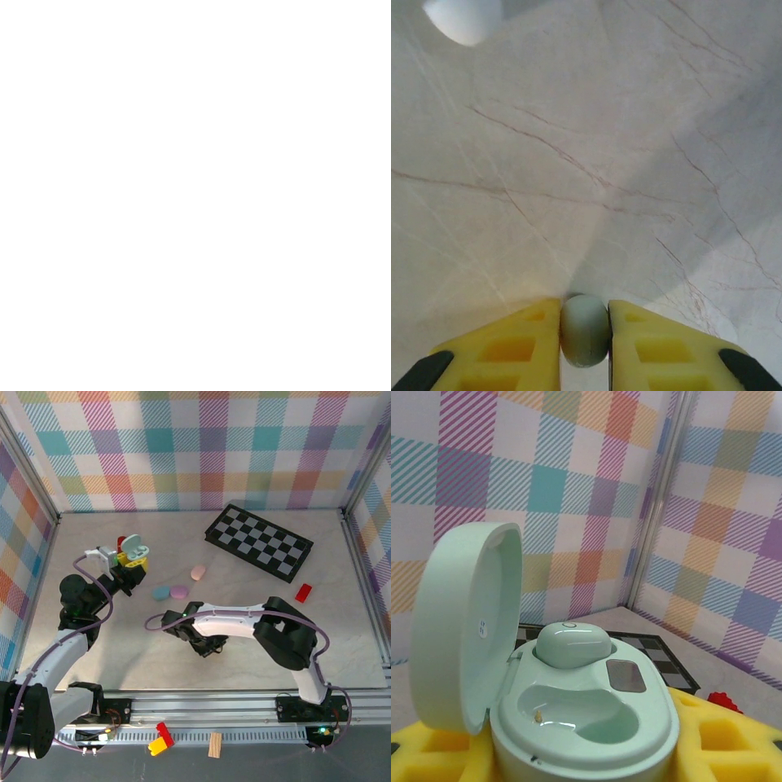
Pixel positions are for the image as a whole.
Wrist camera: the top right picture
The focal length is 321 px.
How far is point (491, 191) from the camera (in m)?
0.07
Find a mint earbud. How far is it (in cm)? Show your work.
Location: (584, 330)
Edge pixels: (585, 295), (585, 366)
Apparent size = 366 - 295 = 71 px
Physical size ≈ 1.8 cm
Distance from the camera = focal length * physical size / apparent size = 321 * 1.8 / 71 = 8.1 cm
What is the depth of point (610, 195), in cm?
8.7
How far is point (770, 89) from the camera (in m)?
0.09
